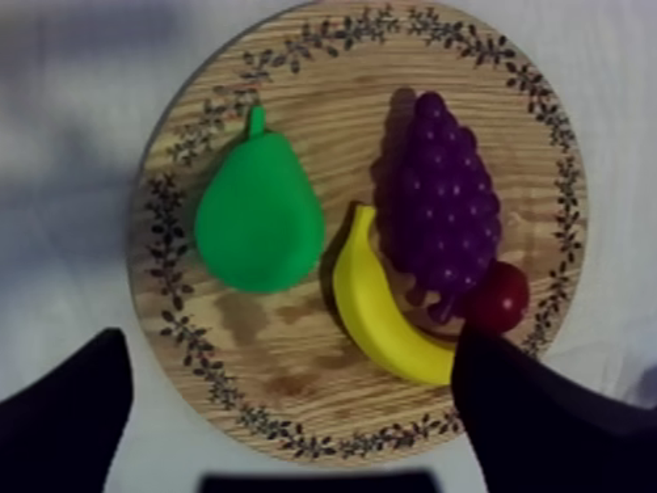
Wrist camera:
How far should the jaws open to grab the pear? (in inches) Tell me briefly. Roughly 2.7 inches.
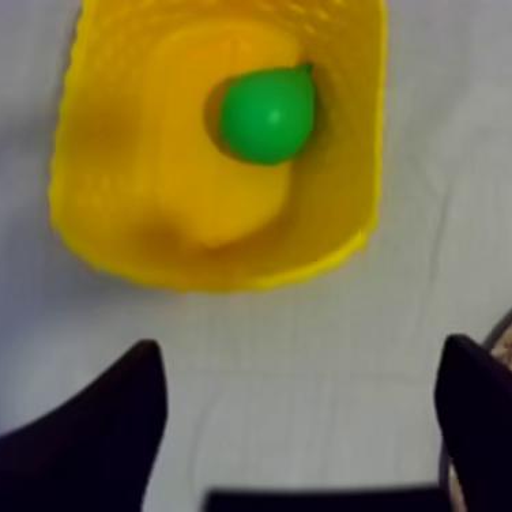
How far should the jaws open to grab the small green toy pear? (in inches) Tell me briefly. Roughly 2.6 inches.
